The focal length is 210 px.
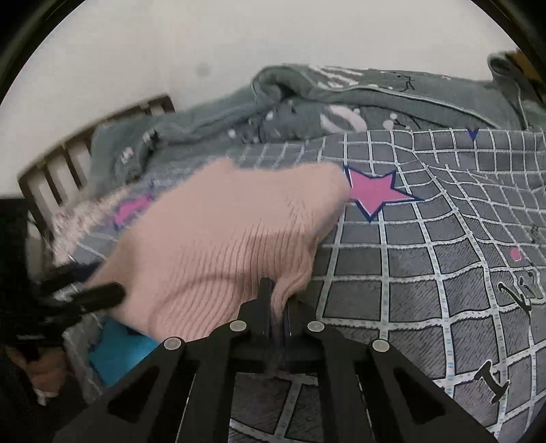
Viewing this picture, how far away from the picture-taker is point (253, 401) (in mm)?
88

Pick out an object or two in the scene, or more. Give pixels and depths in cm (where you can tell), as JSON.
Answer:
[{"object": "crumpled grey-green quilt", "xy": [392, 99], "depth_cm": 30.6}, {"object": "wooden headboard", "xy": [68, 157]}]

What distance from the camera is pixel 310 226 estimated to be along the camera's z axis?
14.0 centimetres

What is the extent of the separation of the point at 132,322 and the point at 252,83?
54.9cm

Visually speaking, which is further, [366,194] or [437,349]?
[366,194]

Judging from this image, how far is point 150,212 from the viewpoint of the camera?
19.1 cm

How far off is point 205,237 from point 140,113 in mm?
1166

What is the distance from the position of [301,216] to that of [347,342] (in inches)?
3.74

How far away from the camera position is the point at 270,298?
0.322 feet

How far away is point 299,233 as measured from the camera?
0.132m

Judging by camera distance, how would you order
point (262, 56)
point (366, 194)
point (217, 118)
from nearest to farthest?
point (366, 194) < point (217, 118) < point (262, 56)

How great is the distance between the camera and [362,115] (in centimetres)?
34.6

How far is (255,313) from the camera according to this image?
0.279 ft

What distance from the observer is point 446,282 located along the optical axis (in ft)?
0.363

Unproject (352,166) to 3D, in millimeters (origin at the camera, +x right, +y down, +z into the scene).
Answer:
(117, -103, 300)

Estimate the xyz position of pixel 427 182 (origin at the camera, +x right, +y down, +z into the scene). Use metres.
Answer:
(0.198, -0.066, 0.220)

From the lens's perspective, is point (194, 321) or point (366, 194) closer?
point (194, 321)

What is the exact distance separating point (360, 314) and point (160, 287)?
0.425 ft
